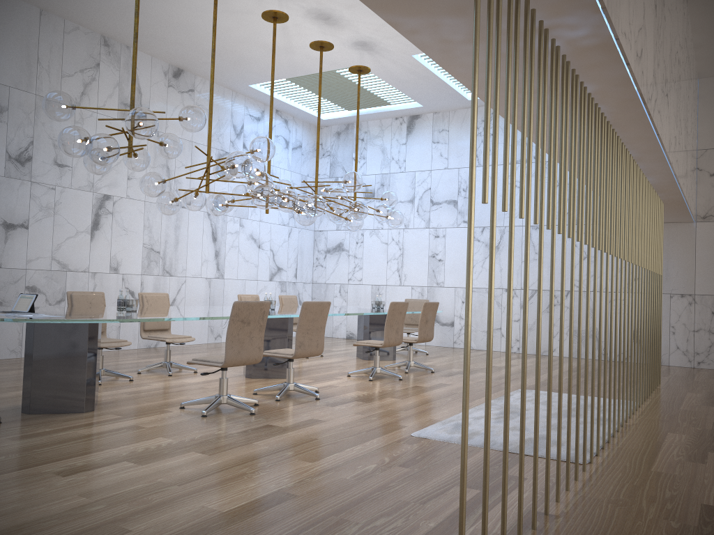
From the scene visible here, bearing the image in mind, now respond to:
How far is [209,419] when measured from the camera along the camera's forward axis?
5147 mm

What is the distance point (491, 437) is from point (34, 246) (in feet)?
23.4

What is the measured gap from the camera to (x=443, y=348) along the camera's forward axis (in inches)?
493

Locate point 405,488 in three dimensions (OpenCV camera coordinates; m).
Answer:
(0.28, 1.26, 3.53)

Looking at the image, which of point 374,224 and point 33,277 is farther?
point 374,224

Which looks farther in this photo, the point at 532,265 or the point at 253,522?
the point at 532,265

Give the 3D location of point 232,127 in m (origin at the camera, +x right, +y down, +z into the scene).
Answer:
(-2.48, -2.80, 12.30)

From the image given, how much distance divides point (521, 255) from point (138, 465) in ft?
31.7

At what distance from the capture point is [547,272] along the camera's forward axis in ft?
39.0

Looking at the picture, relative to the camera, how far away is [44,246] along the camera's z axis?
8.96 meters

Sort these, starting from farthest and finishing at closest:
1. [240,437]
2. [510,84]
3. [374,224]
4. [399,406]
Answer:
[374,224]
[399,406]
[240,437]
[510,84]

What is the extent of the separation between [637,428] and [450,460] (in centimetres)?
221

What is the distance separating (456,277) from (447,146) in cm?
279

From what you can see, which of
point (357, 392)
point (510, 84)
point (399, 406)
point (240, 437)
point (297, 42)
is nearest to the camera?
point (510, 84)

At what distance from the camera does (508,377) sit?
2588 mm

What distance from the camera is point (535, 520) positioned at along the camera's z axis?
9.75 feet

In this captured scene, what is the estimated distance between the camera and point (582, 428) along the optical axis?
17.1 feet

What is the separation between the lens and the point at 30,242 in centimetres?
878

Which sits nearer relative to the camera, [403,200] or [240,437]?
[240,437]

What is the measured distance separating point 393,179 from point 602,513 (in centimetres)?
1099

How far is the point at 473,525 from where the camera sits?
3.00 metres

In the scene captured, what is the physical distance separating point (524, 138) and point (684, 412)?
485cm

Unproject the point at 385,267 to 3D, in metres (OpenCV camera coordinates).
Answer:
(0.63, 0.01, 13.73)
